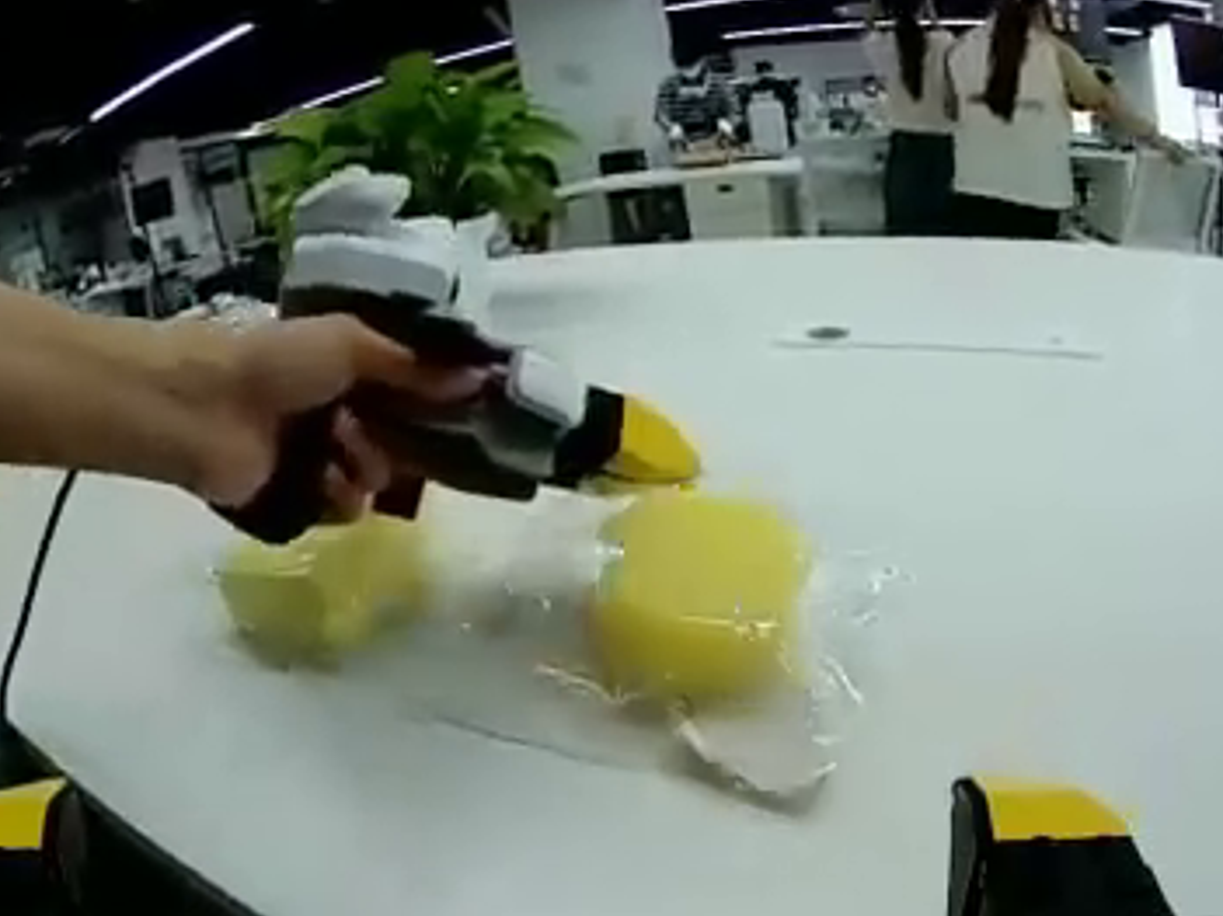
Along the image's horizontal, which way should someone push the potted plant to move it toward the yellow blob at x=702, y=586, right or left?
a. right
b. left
a
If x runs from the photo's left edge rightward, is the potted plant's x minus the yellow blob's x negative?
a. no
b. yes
b
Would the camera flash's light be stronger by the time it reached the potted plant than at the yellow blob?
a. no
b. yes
a
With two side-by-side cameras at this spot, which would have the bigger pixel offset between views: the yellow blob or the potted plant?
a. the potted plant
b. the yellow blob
b
